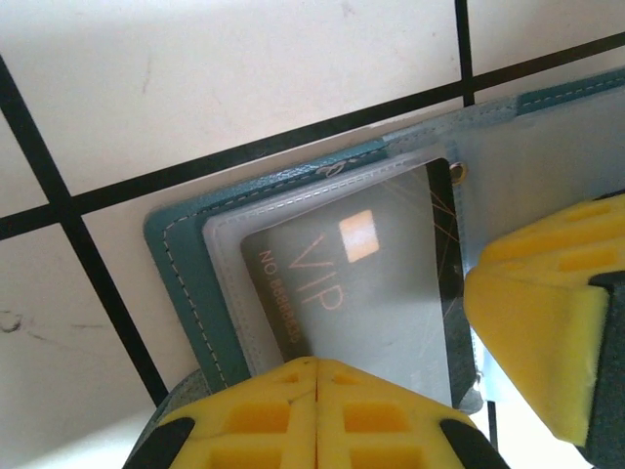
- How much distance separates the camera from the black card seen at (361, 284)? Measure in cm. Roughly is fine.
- The black card seen at (361, 284) is at a depth of 10 centimeters.
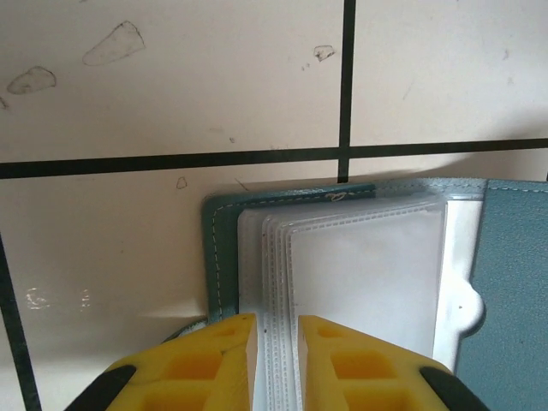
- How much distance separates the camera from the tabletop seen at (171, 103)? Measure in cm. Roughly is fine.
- The tabletop seen at (171, 103) is at a depth of 9 centimeters.
